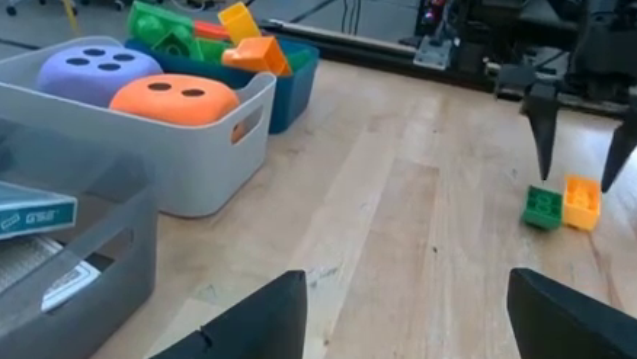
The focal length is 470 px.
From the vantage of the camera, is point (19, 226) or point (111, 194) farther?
point (111, 194)

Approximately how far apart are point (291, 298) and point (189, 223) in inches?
12.04

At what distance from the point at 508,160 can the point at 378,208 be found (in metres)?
0.194

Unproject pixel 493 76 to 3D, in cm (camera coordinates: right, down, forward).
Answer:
(26.7, -15.7, 70.1)

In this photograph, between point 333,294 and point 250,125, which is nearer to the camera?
point 333,294

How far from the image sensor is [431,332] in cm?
30.0

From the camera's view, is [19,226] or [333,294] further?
[333,294]

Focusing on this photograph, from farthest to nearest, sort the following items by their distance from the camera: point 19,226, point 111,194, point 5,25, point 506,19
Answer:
point 5,25, point 506,19, point 111,194, point 19,226

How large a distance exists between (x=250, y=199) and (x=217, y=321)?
0.337 metres

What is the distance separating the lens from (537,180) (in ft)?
1.586

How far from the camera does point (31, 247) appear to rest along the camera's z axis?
0.298 meters

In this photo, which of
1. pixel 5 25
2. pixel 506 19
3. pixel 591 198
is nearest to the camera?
pixel 591 198

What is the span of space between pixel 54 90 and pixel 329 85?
35.2 centimetres

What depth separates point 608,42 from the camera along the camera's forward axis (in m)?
0.362

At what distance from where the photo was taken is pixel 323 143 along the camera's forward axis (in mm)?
511

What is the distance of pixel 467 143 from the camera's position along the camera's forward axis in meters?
0.543

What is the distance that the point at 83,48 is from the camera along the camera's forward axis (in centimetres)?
43.0

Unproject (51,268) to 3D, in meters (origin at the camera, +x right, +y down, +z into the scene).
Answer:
(-0.119, 0.040, 0.220)

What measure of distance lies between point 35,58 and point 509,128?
0.512 meters

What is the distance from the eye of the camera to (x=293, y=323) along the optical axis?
9.0 centimetres

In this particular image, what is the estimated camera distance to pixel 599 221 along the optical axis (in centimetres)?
42.5

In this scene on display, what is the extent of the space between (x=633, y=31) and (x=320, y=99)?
0.355 metres

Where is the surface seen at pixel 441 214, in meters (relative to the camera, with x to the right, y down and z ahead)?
(0.111, 0.031, 0.415)
